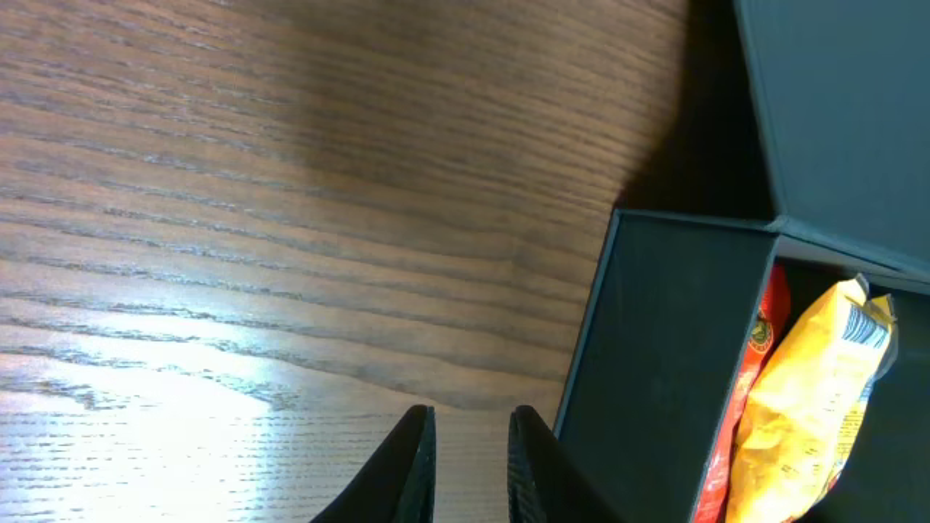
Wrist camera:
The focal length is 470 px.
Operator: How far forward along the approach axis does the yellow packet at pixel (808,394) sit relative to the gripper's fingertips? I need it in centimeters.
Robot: 11cm.
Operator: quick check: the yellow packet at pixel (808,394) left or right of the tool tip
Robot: Right.
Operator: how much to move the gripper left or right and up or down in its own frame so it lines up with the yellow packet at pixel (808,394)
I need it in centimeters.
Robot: Right 17cm, down 9cm.
